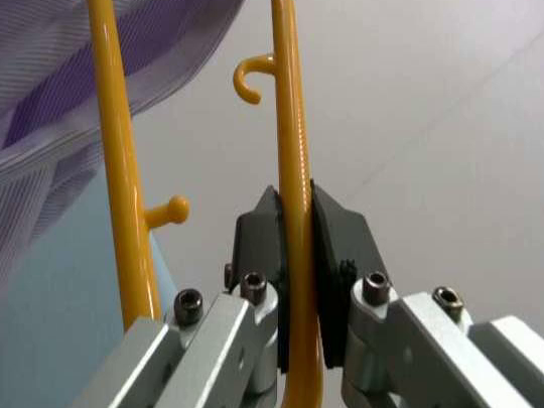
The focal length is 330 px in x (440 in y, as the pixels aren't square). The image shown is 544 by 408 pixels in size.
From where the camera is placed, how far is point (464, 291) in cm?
74.4

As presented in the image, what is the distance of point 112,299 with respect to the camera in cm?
61.0

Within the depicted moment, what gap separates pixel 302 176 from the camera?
12.7cm

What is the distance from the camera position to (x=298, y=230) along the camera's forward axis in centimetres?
11.8
